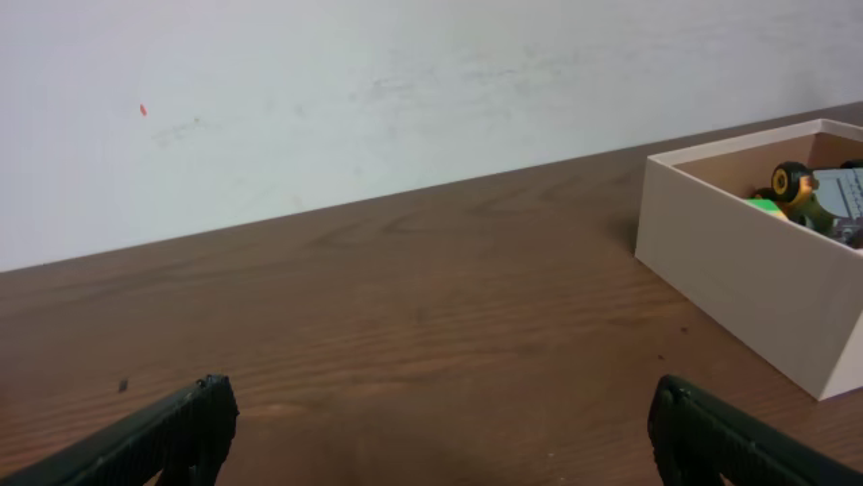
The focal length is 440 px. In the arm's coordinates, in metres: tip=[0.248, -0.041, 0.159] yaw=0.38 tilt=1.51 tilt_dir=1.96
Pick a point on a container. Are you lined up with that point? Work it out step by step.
Container: at (742, 292)
Spot straight below the gripper: below the picture
Gap right in the picture ~ 0.202 m
Gap up in the picture ~ 0.182 m
Picture right, in the arm's axes = (cos(yaw), sin(yaw)) = (cos(0.38), sin(0.38)) = (0.929, 0.371)
Picture up, in the arm's axes = (-sin(yaw), cos(yaw)) = (-0.371, 0.929)
Move = gap right * picture right + gap up * picture up = 0.202 * (0.929, 0.371) + 0.182 * (-0.371, 0.929) = (0.120, 0.244) m
Goal = tip + move = (0.248, -0.041) + (0.120, 0.244) = (0.368, 0.203) m
Distance to move = sqrt(0.120**2 + 0.244**2) = 0.272 m
Lined up (within 0.02 m)? 0.272 >= 0.02, so no
